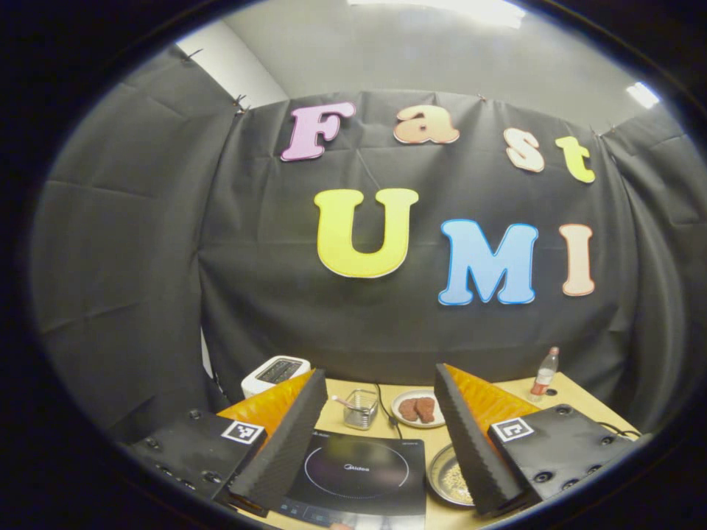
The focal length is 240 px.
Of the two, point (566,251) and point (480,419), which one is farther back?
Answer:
Point (566,251)
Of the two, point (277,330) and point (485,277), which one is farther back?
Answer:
Point (277,330)
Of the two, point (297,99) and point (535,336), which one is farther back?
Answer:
Point (297,99)
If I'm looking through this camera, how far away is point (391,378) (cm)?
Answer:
Approximately 78.3 centimetres
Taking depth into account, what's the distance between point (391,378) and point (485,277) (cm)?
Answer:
Approximately 54.2 centimetres
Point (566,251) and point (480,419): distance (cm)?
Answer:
Approximately 95.4 centimetres
